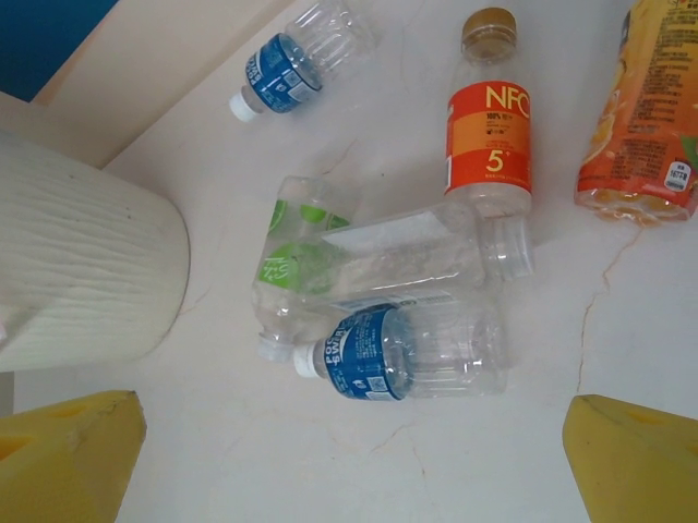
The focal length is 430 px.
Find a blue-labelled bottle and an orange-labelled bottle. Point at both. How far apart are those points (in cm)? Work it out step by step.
Blue-labelled bottle: at (404, 351), depth ≈ 29.6 cm
Orange-labelled bottle: at (490, 121), depth ≈ 28.2 cm
Offset across the image ≈ 16.4 cm
Depth offset = 29.6 - 28.2 = 1.4 cm
Total distance = sqrt(offset across the image^2 + depth offset^2) = sqrt(16.4^2 + 1.4^2) = 16.5 cm
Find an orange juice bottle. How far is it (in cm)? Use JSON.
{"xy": [649, 104], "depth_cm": 23.4}
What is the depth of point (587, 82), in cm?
31.0
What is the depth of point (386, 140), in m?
0.393
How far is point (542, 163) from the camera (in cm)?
31.6
